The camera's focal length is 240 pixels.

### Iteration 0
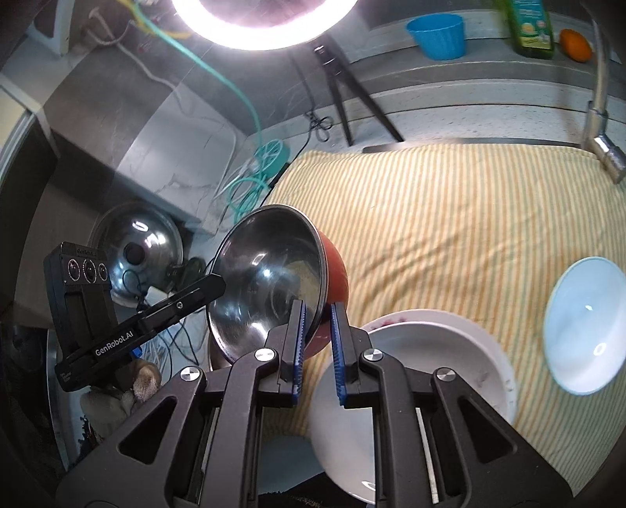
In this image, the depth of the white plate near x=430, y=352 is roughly 17.7 centimeters.
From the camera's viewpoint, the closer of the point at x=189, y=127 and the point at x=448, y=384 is the point at x=448, y=384.

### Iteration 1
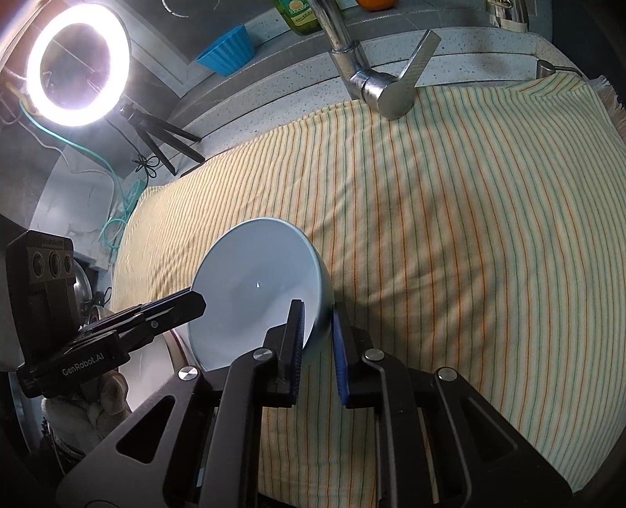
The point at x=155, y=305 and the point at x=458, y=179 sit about 23.5 centimeters from each other.
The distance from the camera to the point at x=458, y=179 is 15.6 centimeters.

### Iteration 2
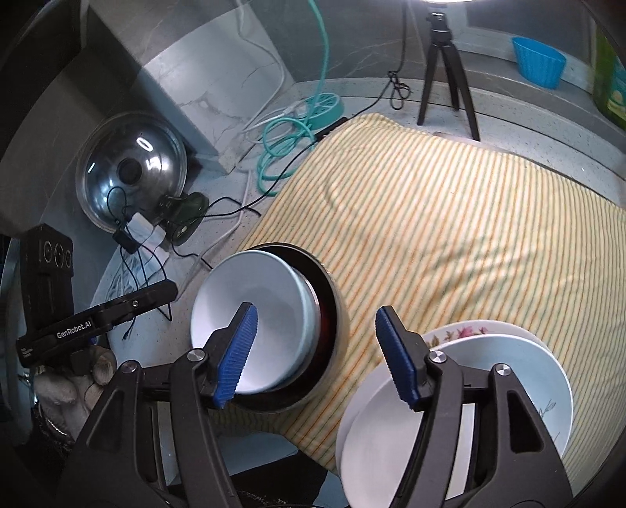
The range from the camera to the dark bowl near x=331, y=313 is 16.3 centimeters.
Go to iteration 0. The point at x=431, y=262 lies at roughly 23.4 centimeters from the camera.
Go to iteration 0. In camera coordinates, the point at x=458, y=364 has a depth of 15.7 centimeters.

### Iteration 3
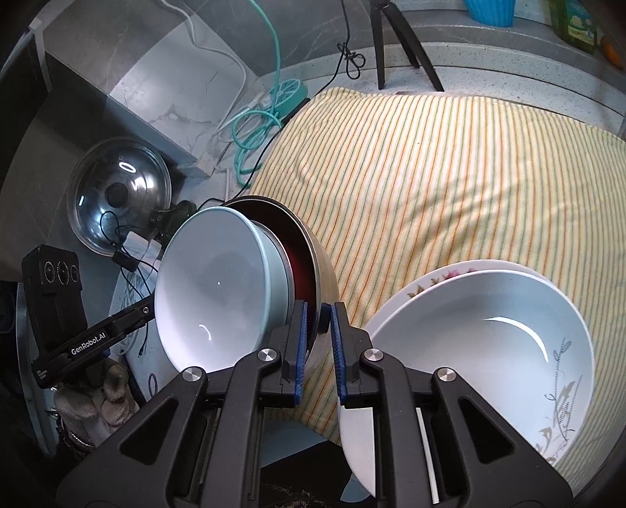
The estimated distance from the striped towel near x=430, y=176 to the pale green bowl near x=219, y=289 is 21.1 centimeters.
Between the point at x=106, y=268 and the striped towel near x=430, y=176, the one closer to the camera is the striped towel near x=430, y=176.
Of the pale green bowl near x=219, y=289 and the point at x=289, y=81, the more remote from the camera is the point at x=289, y=81.
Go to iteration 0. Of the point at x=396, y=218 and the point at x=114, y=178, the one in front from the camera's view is the point at x=396, y=218.
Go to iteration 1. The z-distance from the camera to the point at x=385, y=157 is 19.1 centimeters.
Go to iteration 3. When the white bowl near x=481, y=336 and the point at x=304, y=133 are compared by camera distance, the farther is the point at x=304, y=133.
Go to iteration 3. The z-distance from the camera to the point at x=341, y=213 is 25.2 centimeters.
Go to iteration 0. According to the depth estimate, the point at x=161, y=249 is 60.6 centimeters from the camera.
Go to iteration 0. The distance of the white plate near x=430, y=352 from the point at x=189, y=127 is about 67.6 centimeters.
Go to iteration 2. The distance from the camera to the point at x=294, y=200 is 32.5 centimeters.
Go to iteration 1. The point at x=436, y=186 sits 16.4 centimeters from the camera.
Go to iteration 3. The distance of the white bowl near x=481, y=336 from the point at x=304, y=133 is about 33.4 centimeters.
